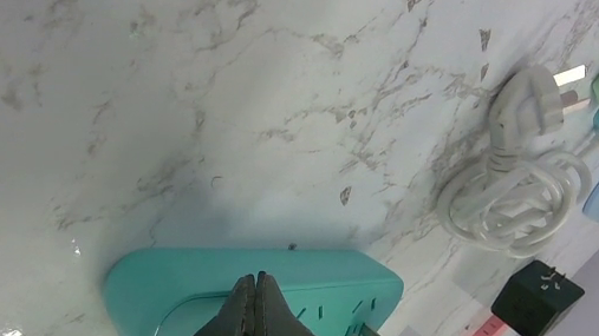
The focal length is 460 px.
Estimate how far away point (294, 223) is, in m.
0.20
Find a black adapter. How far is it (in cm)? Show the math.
Pixel: (536, 298)
Opposite edges: (512, 329), (558, 272)
Apparent size = √((558 − 512)² + (329 − 272)²) = 73 px
Physical size ≈ 8.1 cm
Distance = focal length × physical size ÷ apparent size = 460 × 8.1 ÷ 73 = 51.0 cm
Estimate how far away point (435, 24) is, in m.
0.18
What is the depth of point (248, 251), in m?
0.19
